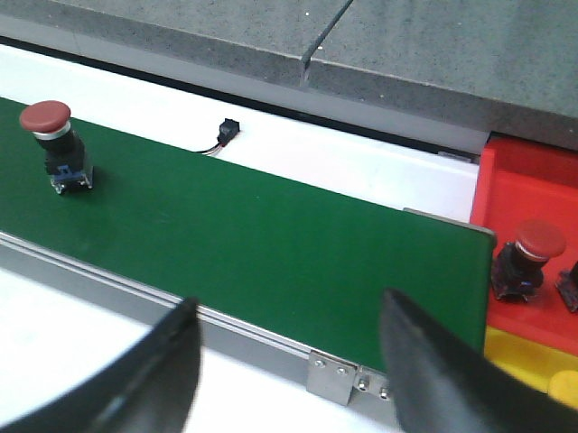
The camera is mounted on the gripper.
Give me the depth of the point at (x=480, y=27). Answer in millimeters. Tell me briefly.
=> The distance between the lens and the point at (x=480, y=27) is 581 mm.
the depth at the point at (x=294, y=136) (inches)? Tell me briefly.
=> The z-distance from the camera to the point at (x=294, y=136) is 22.5 in.
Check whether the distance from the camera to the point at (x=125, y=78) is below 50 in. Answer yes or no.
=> yes
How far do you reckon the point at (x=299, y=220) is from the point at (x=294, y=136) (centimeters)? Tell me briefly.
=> Straight-line distance, the point at (x=299, y=220) to the point at (x=294, y=136): 21.7 cm.
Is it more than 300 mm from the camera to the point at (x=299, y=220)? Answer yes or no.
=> yes
